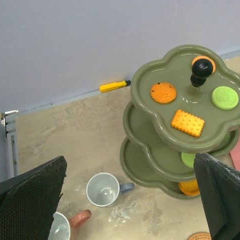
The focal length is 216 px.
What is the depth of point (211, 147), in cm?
31.1
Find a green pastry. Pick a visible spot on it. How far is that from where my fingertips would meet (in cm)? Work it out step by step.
Where the fingertips would meet: at (133, 158), depth ≈ 14.8 cm
Green pastry: at (224, 97), depth ≈ 35.4 cm
Forward = object depth − fingertip depth = 35.4 − 14.8 = 20.6 cm
Right of the fingertips ≈ 14.0 cm
Down from the fingertips ≈ -6.5 cm
Total distance = √(forward² + right² + down²) = √(20.6² + 14.0² + (-6.5)²) = 25.7 cm
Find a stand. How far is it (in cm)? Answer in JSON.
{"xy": [229, 75], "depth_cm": 37.4}
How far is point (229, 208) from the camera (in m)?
0.095
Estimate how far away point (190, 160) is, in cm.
41.8
